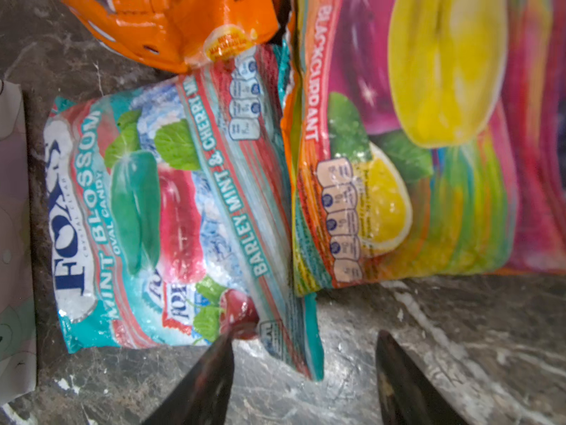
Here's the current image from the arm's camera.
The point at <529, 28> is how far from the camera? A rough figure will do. 2 in
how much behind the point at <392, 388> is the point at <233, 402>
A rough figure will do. 3 in
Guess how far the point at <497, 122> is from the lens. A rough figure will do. 2 in
